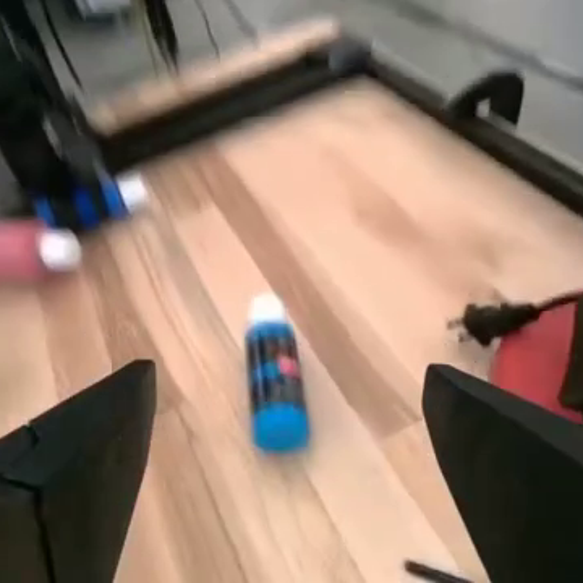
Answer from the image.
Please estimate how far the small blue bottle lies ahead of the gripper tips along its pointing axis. Around 174 millimetres.
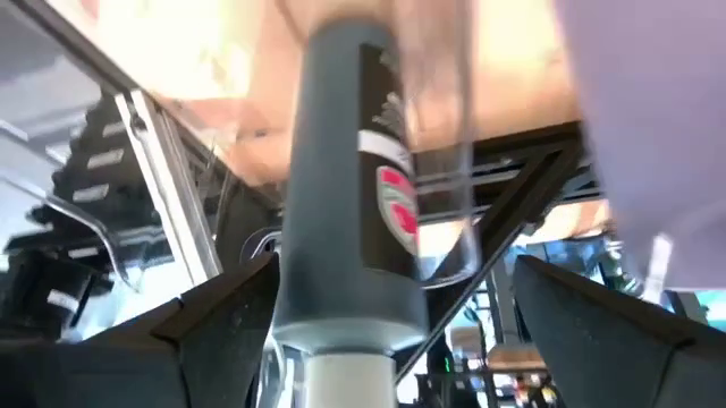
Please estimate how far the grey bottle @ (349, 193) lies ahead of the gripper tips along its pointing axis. Around 18 millimetres.
